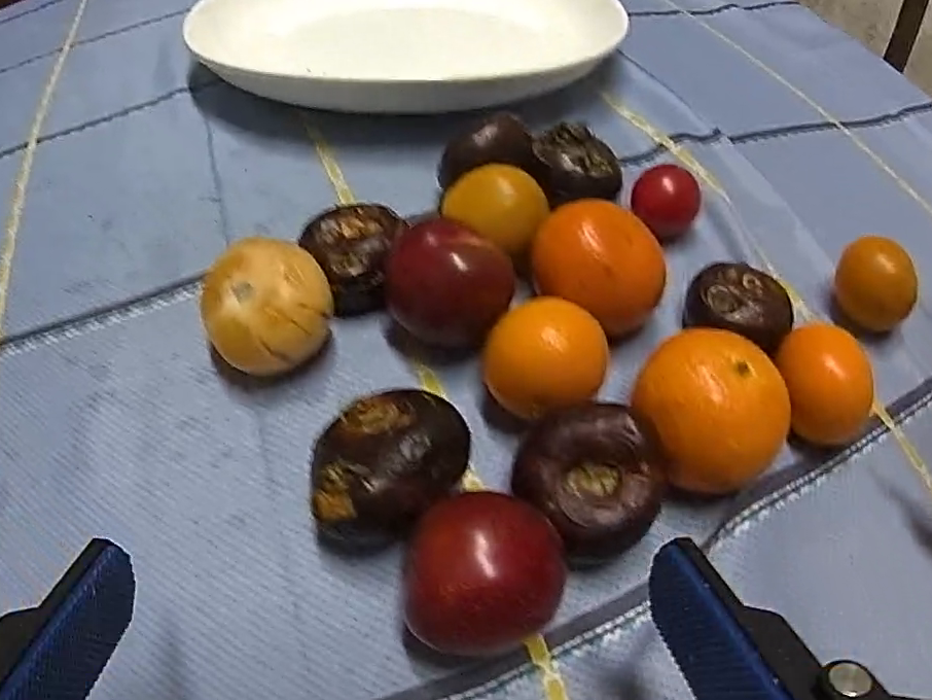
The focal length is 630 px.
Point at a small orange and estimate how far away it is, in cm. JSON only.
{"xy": [543, 350], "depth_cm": 16.7}
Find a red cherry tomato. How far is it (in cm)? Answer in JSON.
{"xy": [664, 197], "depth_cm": 22.0}
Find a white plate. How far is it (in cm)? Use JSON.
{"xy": [411, 25], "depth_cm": 35.7}
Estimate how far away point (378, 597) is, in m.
0.156
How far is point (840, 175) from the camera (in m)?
0.263
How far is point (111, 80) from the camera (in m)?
0.356
